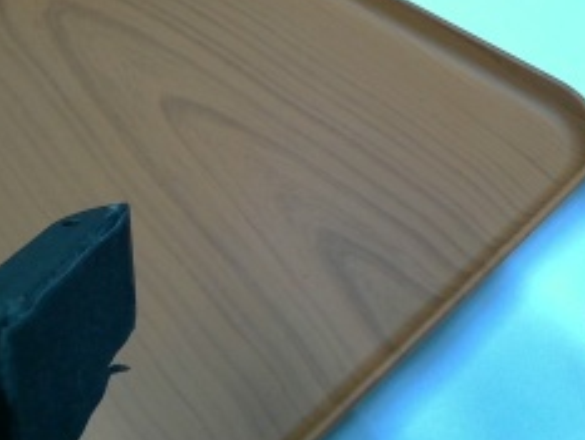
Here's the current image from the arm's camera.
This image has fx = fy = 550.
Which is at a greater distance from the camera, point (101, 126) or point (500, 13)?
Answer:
point (500, 13)
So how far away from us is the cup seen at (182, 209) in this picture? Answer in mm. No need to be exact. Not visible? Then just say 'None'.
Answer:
None
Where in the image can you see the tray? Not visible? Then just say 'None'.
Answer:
(154, 76)
